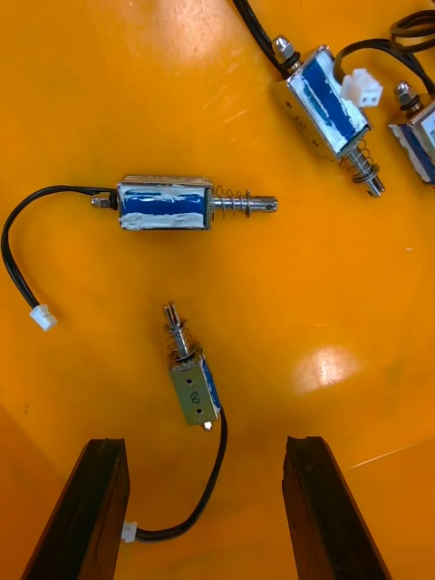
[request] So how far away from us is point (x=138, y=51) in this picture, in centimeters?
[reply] 11
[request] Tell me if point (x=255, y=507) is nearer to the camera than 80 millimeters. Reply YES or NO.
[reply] NO
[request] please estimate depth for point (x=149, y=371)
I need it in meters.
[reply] 0.16
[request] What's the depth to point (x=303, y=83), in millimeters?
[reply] 104
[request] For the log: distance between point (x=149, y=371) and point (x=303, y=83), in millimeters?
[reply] 122
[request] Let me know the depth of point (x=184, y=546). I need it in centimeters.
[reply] 19
